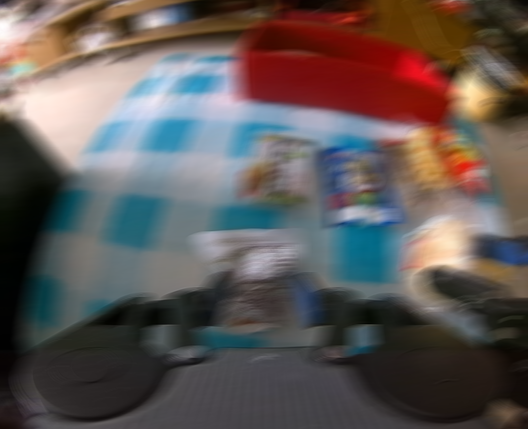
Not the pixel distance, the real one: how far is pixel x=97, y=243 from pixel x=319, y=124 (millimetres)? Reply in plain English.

A straight line from pixel x=97, y=243 to pixel x=319, y=124 would be 283 mm long.

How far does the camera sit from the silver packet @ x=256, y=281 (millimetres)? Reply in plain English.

Along the camera's viewing axis, the silver packet @ x=256, y=281 is 149 mm out.

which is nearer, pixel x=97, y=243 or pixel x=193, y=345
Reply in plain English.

In the comparison between pixel x=97, y=243 and pixel x=193, y=345, the closer to the camera is pixel x=193, y=345.

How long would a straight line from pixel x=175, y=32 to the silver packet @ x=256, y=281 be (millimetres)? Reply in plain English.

The estimated distance from the silver packet @ x=256, y=281 to pixel x=175, y=32 is 1037 mm.

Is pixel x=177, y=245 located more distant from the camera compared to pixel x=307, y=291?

yep

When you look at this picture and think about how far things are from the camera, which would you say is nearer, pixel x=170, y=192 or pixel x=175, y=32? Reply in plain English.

Looking at pixel x=170, y=192 and pixel x=175, y=32, what sits nearer the lens is pixel x=170, y=192.

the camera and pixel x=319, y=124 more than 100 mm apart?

yep

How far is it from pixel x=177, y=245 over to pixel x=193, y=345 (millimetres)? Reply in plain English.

The 3D distance between pixel x=177, y=245 and pixel x=193, y=345 comes to 161 mm.

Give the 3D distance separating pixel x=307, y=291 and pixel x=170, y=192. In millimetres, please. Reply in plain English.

Pixel x=307, y=291 and pixel x=170, y=192 are 174 mm apart.

